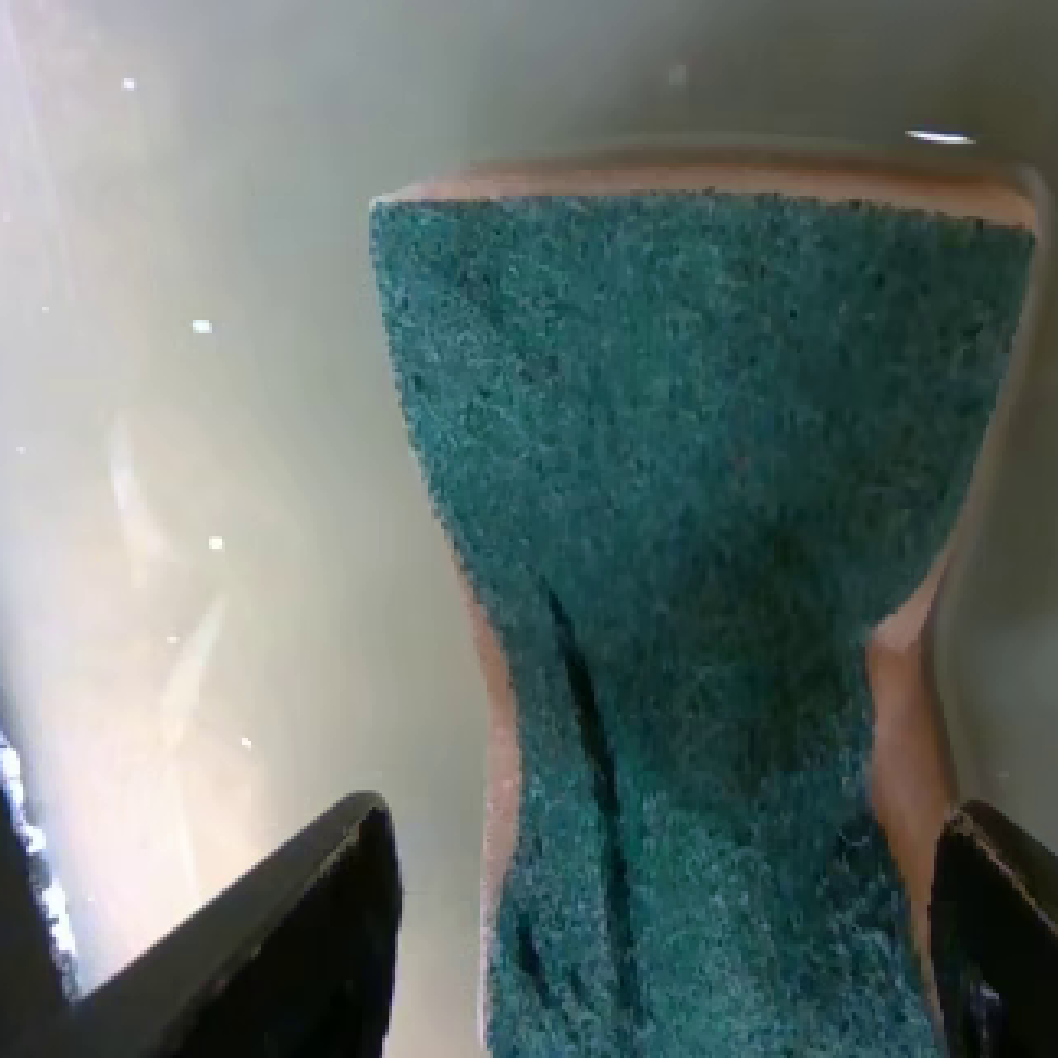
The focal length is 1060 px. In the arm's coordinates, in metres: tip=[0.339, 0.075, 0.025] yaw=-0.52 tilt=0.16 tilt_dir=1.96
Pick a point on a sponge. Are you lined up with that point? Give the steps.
Sponge: pixel (703, 341)
Where the gripper would land: (660, 843)
Error right in the picture ≈ 0.002 m
Error up in the picture ≈ 0.046 m
Picture right, in the arm's axes = (cos(yaw), sin(yaw)) = (cos(-0.52), sin(-0.52)) = (0.868, -0.497)
Picture up, in the arm's axes = (-sin(yaw), cos(yaw)) = (0.497, 0.868)
Move = error right × picture right + error up × picture up = 0.002 × (0.868, -0.497) + 0.046 × (0.497, 0.868) = (0.025, 0.039) m
New position = tip + move = (0.339, 0.075) + (0.025, 0.039) = (0.364, 0.114) m
Length of the move = √(0.025² + 0.039²) = 0.046 m
Lined up (within 0.02 m)? 0.046 ≥ 0.02, so no
